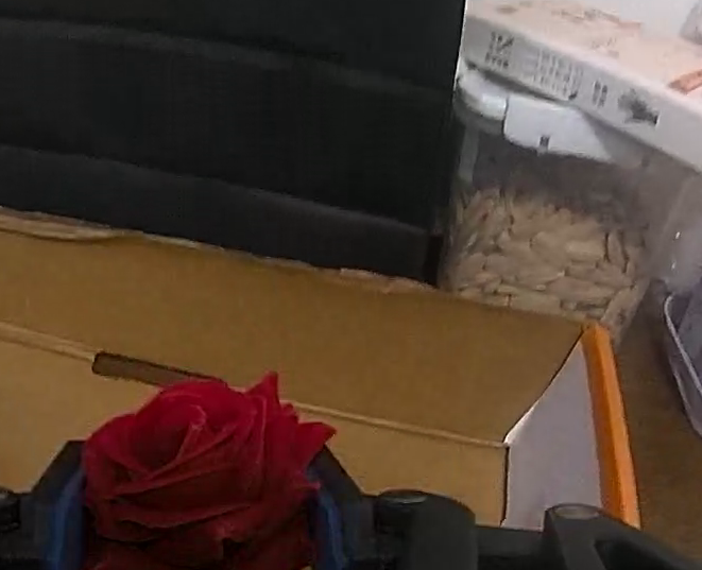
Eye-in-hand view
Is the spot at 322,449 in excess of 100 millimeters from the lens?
yes
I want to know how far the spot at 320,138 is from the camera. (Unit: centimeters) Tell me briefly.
In this image, the depth of the spot at 320,138 is roughly 32.3 centimeters.
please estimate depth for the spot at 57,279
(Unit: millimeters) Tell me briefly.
The range from the camera to the spot at 57,279 is 308 millimeters.
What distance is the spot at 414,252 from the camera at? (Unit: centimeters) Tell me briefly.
In this image, the depth of the spot at 414,252 is roughly 34.5 centimeters.
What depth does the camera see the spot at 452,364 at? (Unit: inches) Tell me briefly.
Relative to the camera, the spot at 452,364 sits at a depth of 11.8 inches.
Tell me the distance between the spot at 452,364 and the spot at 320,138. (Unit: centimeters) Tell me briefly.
Measured point to point, the spot at 452,364 and the spot at 320,138 are 10.6 centimeters apart.
